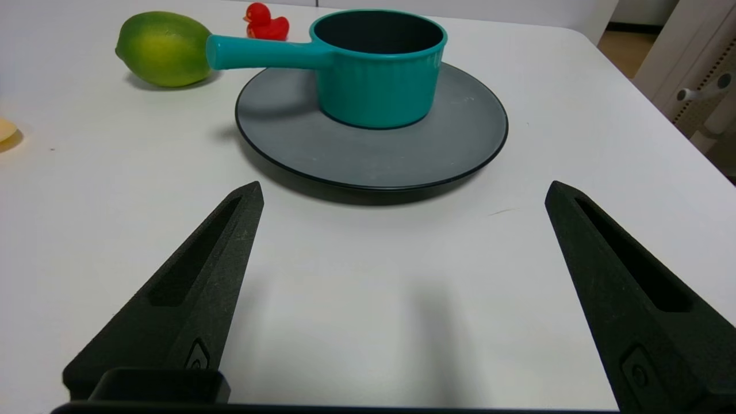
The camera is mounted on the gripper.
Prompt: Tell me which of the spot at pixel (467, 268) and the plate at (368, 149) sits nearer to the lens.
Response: the spot at pixel (467, 268)

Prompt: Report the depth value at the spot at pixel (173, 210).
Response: 0.238m

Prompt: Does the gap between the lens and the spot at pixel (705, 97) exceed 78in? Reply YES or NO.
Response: NO

